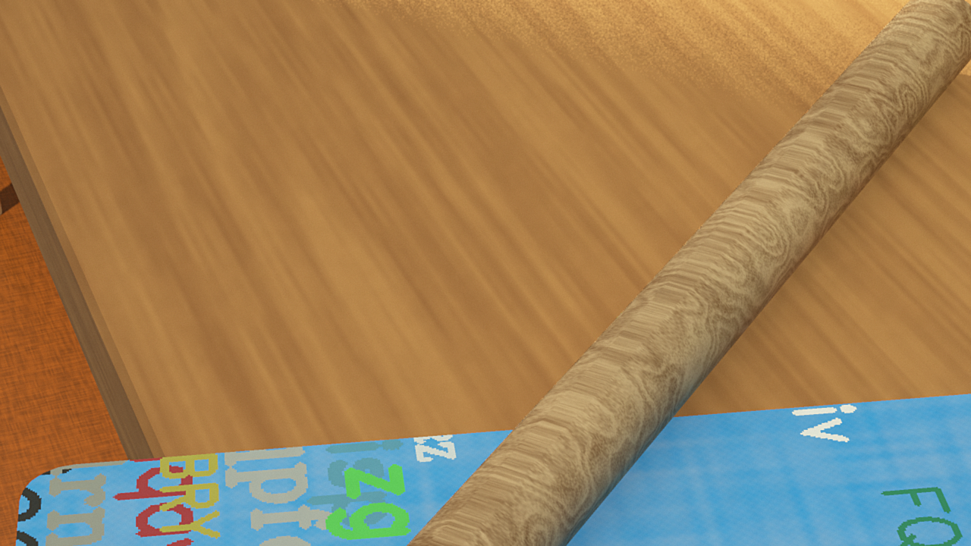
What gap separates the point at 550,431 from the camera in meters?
0.49

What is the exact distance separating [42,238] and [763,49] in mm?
221

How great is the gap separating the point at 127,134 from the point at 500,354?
153 mm

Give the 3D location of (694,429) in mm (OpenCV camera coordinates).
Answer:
(48, 36, 534)

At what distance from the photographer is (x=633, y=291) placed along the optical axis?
58.4 centimetres

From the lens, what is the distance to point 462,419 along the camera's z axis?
0.54m

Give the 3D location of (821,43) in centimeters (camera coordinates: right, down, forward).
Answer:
(10.2, -6.9, 69.8)

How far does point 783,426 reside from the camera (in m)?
0.53

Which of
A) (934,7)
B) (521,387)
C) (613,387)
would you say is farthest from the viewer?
(934,7)

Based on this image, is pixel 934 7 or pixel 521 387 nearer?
pixel 521 387

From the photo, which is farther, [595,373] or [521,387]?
[521,387]

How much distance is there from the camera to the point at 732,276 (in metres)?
0.55

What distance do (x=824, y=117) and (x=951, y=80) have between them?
0.07 meters

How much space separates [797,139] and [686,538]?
0.14 meters

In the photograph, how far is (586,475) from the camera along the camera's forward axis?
488 mm

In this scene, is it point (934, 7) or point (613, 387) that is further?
point (934, 7)

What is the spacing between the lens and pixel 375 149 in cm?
64.7

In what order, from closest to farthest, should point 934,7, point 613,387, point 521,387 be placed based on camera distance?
point 613,387 → point 521,387 → point 934,7

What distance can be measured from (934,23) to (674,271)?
0.502 ft

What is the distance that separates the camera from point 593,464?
19.31 inches

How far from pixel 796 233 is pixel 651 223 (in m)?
0.05

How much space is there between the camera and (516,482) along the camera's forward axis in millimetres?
476

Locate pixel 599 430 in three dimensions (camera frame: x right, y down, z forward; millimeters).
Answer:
(25, 34, 495)
